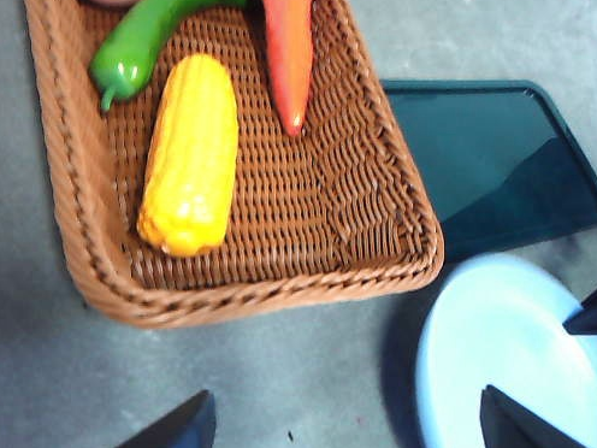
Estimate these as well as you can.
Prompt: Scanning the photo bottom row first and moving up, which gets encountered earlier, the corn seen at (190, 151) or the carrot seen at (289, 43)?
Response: the corn

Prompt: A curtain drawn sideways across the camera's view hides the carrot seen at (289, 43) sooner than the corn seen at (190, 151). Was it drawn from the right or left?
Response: right

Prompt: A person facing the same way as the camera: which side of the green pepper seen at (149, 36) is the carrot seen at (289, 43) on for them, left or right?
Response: right

